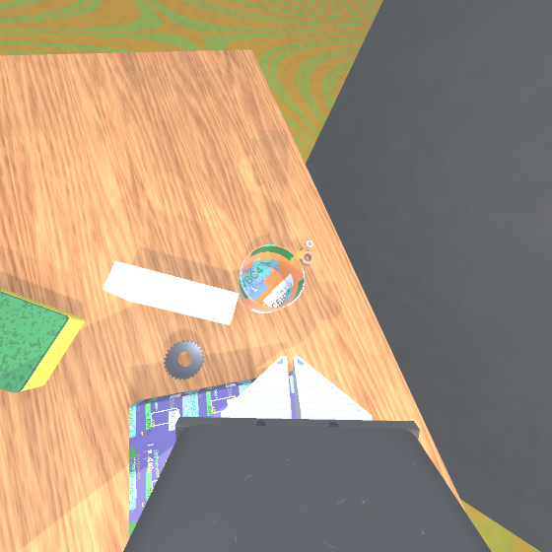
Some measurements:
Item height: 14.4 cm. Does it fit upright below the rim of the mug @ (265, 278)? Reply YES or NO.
NO
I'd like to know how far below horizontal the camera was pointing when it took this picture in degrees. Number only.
70
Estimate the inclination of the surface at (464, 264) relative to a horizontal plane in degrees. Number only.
90
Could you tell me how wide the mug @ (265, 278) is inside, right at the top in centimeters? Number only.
7.0
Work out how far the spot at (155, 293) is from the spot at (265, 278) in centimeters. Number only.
14.1
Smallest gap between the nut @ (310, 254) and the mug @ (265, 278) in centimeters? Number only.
1.6
